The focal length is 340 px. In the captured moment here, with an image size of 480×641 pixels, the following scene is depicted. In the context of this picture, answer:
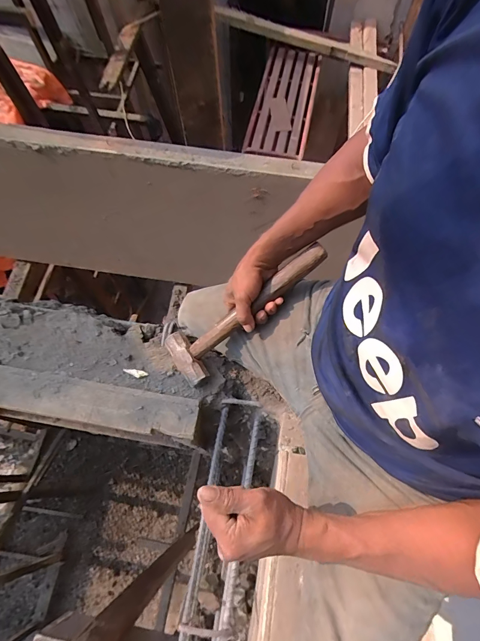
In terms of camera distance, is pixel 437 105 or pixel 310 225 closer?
pixel 437 105

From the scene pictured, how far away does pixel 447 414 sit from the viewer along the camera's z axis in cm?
22.8

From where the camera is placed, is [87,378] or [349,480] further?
[87,378]

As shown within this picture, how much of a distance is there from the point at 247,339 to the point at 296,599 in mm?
383

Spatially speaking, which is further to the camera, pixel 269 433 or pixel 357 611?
pixel 269 433

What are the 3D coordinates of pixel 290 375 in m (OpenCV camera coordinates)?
(0.082, 0.088, 0.535)

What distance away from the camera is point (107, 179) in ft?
2.899

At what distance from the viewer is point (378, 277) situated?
292mm

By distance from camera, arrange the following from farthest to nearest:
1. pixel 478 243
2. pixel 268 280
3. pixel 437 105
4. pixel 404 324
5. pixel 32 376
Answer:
pixel 32 376, pixel 268 280, pixel 404 324, pixel 437 105, pixel 478 243

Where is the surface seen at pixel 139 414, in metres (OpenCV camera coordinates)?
(-0.165, 0.157, 0.571)

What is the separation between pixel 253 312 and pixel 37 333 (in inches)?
16.37

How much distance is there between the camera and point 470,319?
0.202m

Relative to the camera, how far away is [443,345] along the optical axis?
225 mm

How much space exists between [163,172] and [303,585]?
0.860 m

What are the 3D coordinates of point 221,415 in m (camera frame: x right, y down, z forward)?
(-0.032, 0.172, 0.610)

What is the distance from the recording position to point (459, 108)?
0.195 meters

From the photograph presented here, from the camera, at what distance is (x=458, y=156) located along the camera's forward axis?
7.71 inches

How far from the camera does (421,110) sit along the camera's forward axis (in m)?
0.227

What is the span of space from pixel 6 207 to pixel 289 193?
75.9cm

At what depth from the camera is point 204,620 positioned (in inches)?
28.20

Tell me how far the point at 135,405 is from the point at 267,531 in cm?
32.7

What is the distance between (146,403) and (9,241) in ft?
2.676

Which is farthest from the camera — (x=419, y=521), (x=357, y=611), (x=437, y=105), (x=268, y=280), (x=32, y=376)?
(x=32, y=376)
